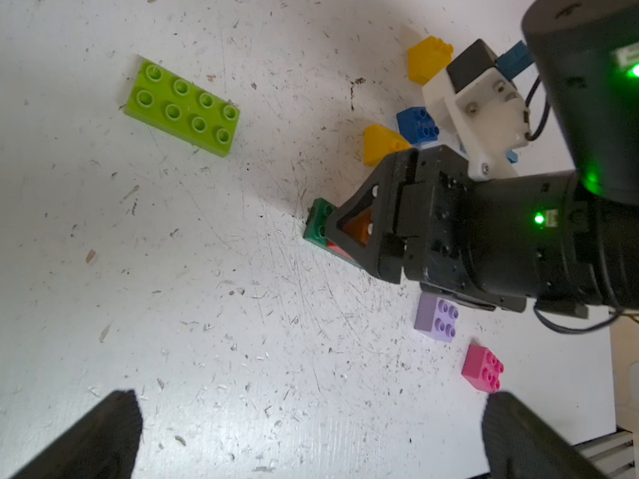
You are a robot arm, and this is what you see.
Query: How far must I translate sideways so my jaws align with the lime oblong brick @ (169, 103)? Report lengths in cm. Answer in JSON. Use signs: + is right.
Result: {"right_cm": -8}
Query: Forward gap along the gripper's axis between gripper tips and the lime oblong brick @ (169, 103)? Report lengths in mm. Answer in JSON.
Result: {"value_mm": 154}
